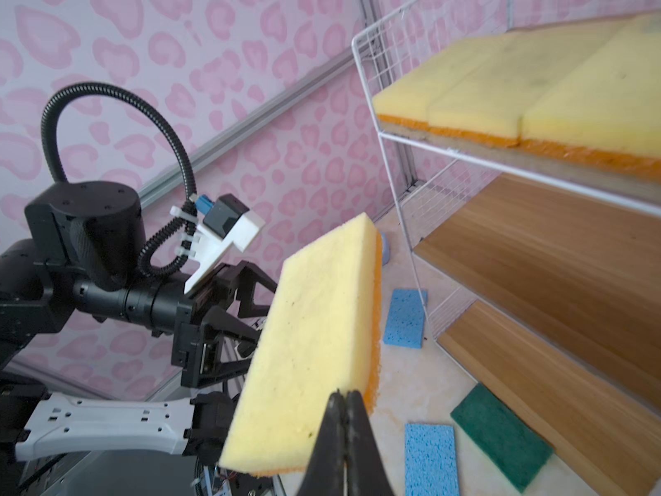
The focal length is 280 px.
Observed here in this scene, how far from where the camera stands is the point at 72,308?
0.897 ft

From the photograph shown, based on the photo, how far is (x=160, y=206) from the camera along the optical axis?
24.37 inches

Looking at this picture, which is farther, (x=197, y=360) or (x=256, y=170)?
(x=256, y=170)

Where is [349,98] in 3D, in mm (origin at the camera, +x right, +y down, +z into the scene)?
(51, -369, 736)

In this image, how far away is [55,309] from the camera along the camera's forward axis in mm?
254

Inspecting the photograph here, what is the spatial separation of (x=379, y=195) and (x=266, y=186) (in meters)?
0.381

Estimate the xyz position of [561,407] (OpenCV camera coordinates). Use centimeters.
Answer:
(33.2, 21.3, 38.2)

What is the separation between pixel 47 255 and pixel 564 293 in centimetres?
46.0

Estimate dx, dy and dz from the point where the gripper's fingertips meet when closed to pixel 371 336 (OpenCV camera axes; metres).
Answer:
(0.012, -0.018, 0.016)

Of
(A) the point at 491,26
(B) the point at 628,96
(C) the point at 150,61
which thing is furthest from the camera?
(C) the point at 150,61

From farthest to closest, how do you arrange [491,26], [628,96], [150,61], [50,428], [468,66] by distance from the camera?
[150,61]
[491,26]
[50,428]
[468,66]
[628,96]

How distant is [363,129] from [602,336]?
2.300 ft

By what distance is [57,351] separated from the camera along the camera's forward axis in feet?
2.044

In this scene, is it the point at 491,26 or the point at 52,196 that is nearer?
the point at 52,196

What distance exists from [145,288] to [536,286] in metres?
0.382

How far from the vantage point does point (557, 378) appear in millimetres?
405

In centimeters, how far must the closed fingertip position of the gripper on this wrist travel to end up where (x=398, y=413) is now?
45.7

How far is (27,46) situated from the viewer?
450mm

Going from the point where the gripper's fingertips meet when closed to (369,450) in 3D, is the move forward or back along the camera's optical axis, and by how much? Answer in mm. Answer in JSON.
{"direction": "back", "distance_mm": 28}

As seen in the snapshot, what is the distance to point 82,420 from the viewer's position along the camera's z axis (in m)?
0.399

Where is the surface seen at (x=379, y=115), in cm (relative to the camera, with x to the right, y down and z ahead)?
(4.8, -11.8, 26.5)

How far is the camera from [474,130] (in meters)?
0.182

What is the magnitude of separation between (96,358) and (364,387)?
0.821 metres

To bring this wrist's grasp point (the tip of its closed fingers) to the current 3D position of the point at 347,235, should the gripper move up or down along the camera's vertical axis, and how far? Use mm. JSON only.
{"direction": "up", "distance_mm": 58}

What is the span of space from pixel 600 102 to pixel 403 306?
0.500 m

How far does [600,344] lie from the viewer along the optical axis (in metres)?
0.217

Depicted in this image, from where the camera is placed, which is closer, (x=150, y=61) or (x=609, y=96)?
(x=609, y=96)
